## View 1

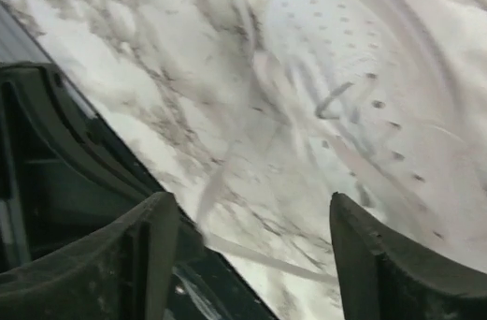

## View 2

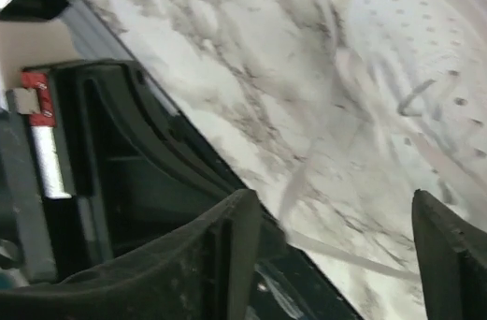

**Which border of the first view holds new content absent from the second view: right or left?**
Right.

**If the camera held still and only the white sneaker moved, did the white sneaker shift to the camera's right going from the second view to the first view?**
No.

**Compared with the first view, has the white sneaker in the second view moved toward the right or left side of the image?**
Right.

